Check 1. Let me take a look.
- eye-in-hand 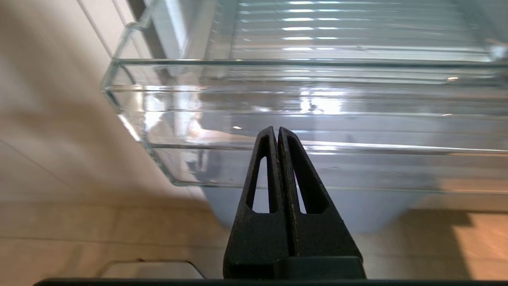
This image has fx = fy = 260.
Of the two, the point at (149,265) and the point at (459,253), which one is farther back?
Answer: The point at (459,253) is farther.
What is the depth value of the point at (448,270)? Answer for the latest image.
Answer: I'd estimate 0.919 meters.
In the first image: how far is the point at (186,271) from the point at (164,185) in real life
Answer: Close to 0.290 meters.
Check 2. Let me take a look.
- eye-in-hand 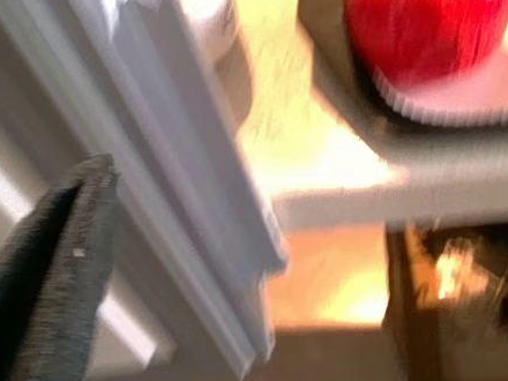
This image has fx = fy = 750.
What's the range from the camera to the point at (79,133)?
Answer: Depth: 0.242 meters.
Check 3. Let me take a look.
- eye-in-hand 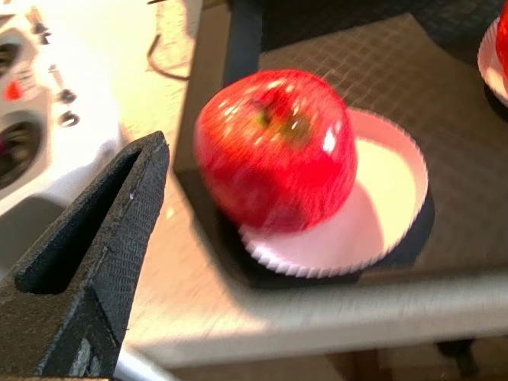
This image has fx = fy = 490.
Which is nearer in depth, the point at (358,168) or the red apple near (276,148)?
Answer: The red apple near (276,148).
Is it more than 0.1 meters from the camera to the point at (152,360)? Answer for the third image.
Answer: Yes.
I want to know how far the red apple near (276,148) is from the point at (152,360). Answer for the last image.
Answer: Estimated: 0.144 meters.
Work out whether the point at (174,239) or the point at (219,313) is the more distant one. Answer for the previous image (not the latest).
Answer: the point at (219,313)
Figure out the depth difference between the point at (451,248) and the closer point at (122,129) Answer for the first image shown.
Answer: Approximately 0.334 meters.
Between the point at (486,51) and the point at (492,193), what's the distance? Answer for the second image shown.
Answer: 0.070 meters
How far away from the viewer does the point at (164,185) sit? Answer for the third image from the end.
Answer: I'd say 0.886 meters.
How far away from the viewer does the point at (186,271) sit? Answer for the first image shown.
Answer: That's 0.783 meters.
